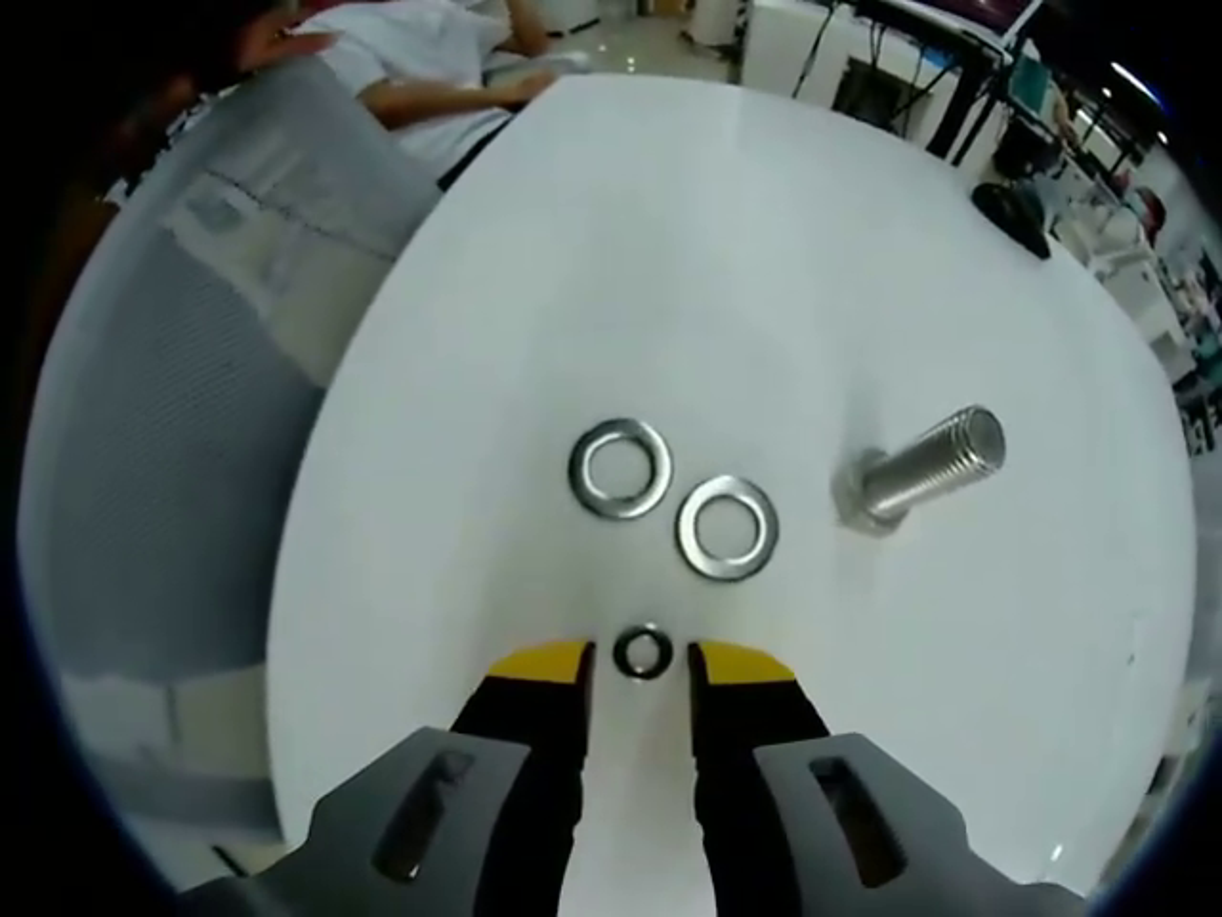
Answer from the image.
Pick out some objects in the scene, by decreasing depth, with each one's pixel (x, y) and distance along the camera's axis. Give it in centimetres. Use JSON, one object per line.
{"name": "silver metal washer", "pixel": [585, 490], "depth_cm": 13.6}
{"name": "silver metal washer", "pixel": [743, 491], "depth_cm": 13.4}
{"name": "small black ring", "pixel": [631, 635], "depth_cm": 12.2}
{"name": "silver metal bolt", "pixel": [877, 490], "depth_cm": 11.4}

